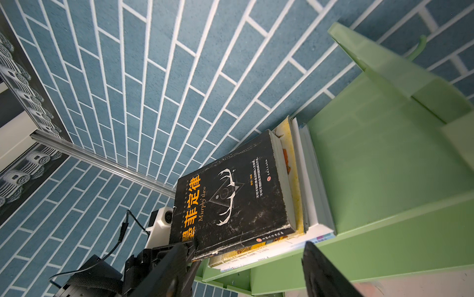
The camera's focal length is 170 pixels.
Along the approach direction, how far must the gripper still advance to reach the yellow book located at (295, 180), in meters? Roughly 0.116 meters.
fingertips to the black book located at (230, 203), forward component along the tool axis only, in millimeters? Looks like 125 millimeters.
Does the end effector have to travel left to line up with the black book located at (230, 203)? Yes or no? Yes
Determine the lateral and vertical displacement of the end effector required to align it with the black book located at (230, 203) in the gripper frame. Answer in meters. Aligning the claw with the black book located at (230, 203) in the gripper's frame takes 0.014 meters to the left and 0.081 meters down.
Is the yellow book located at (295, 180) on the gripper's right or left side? I'd say right.
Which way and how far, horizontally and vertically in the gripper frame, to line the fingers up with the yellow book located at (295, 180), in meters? Move the gripper 0.070 meters to the right and 0.036 meters down.
